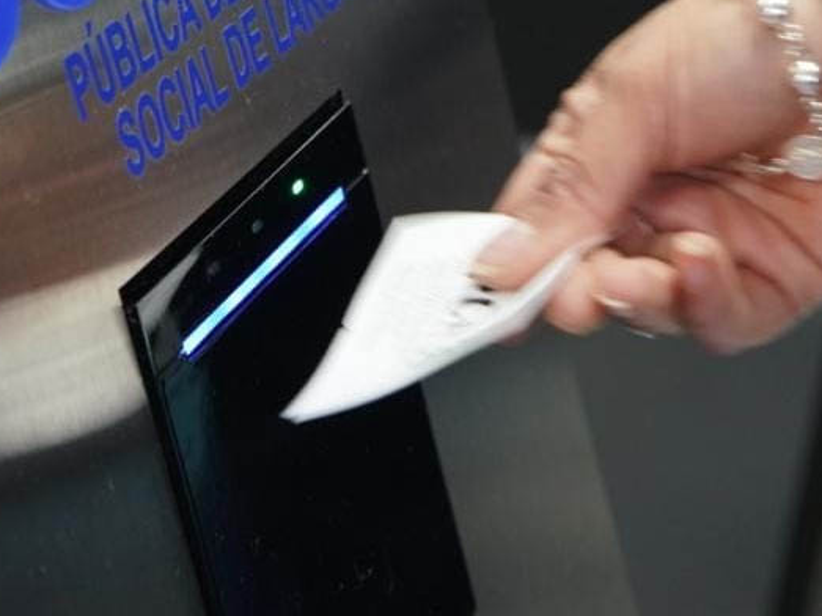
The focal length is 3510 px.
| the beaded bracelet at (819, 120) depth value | 82.0 centimeters |
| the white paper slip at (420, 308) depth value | 73.8 centimeters |
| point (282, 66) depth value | 75.5 centimeters |
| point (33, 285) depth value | 68.1 centimeters |
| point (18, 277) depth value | 67.7 centimeters |
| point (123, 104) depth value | 70.4 centimeters |
